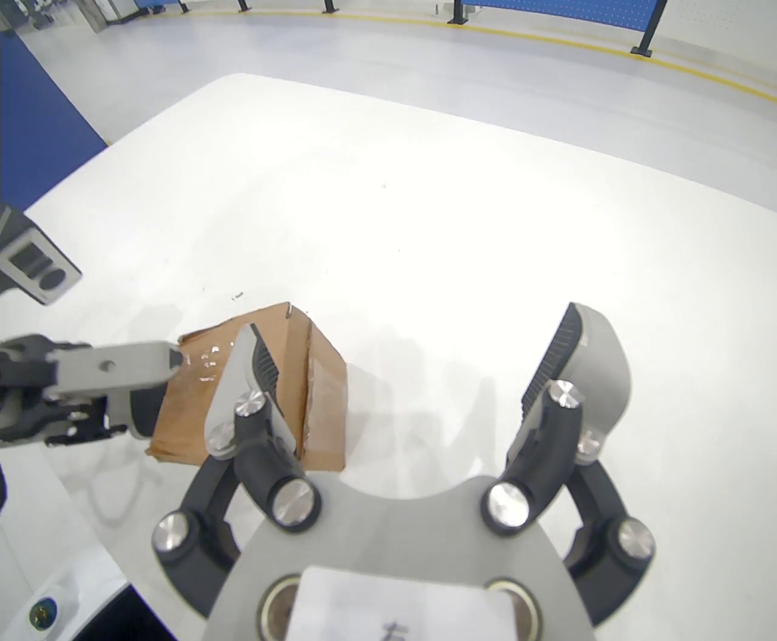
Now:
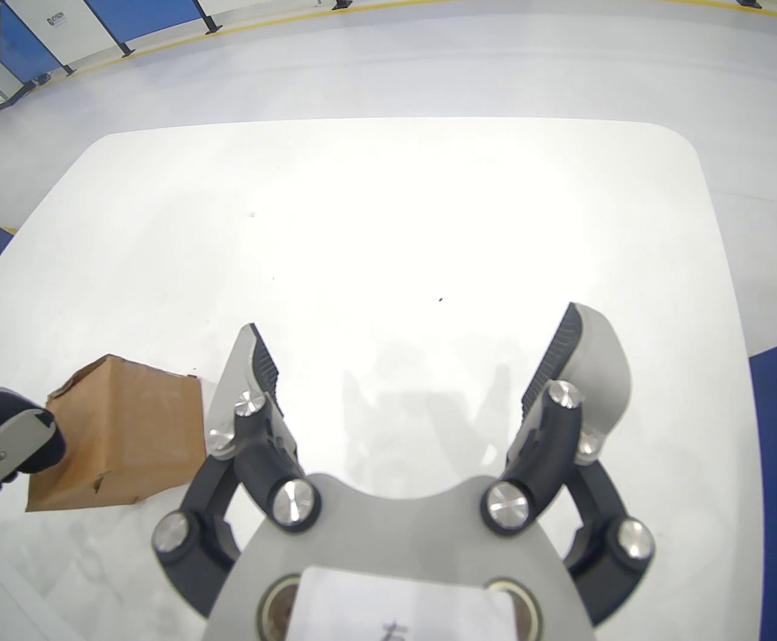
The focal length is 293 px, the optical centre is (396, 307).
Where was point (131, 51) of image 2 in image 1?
[248, 8]
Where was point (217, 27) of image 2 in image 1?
[334, 9]
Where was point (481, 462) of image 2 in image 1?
hidden
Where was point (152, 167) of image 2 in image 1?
[284, 113]
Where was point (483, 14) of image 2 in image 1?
[594, 65]
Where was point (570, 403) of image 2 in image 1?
on the gripper
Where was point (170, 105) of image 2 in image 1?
[273, 68]
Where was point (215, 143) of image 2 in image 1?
[352, 109]
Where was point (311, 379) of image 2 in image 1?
[428, 354]
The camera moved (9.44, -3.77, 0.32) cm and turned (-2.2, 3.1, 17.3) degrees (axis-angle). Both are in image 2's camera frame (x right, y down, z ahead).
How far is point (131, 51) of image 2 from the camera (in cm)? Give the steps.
Match in image 1: (248, 8)
Lens distortion: too large to triangulate
Depth by eye ~ 292.6 cm
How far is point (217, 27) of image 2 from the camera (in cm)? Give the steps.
Match in image 1: (334, 9)
Lens distortion: too large to triangulate
Depth by eye ~ 264.5 cm
